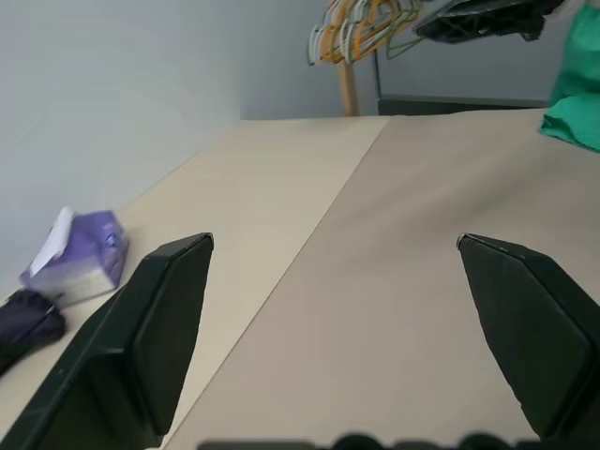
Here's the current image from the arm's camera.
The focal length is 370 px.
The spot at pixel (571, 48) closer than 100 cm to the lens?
Yes.
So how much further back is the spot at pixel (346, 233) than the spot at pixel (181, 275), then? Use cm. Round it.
39 cm.
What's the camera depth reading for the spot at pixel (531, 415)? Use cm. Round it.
7 cm.
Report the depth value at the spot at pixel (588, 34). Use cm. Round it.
50 cm.
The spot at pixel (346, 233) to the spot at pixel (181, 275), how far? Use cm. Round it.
40 cm.
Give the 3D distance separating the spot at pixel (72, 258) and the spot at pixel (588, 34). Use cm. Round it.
75 cm.
